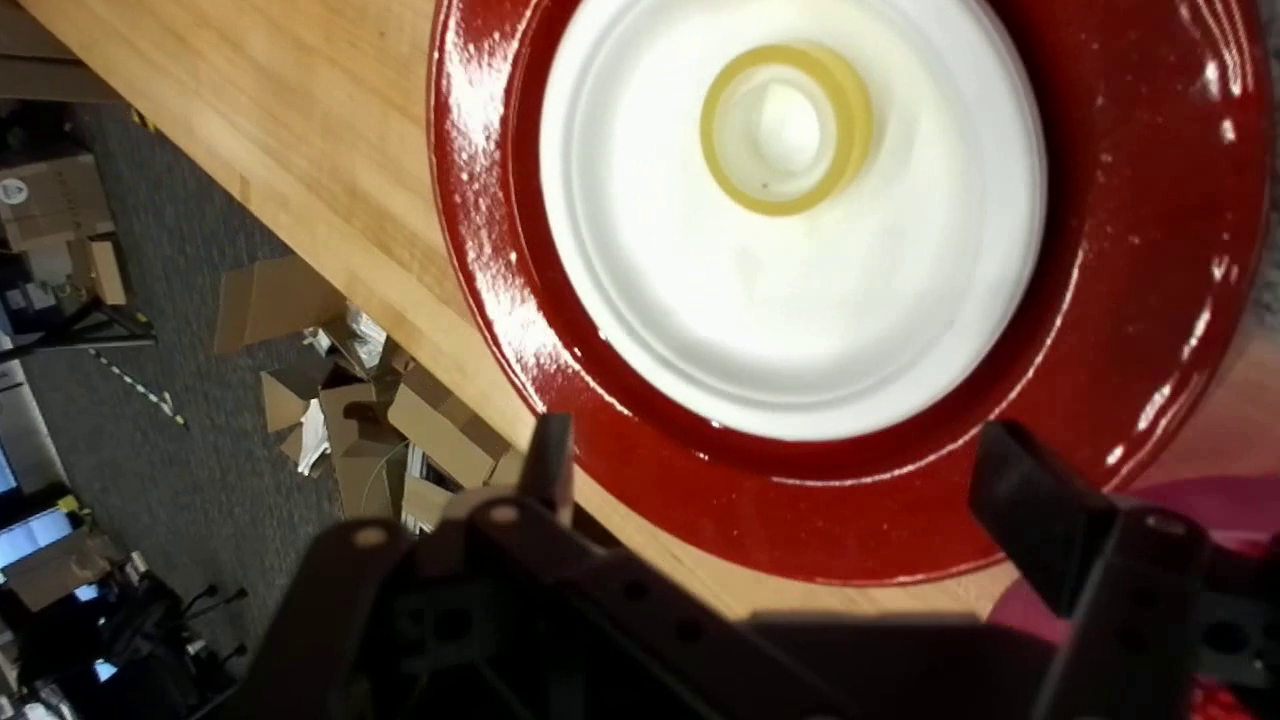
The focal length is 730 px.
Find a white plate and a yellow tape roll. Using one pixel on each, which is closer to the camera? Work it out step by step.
White plate: pixel (806, 321), depth ≈ 24.5 cm
Yellow tape roll: pixel (824, 68), depth ≈ 20.7 cm
Comparison: 20.7 < 24.5
Closer: yellow tape roll
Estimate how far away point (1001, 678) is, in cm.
8.5
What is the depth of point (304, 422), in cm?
236.6
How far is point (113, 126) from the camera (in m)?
2.805
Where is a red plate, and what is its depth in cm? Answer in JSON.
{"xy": [842, 511], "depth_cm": 25.7}
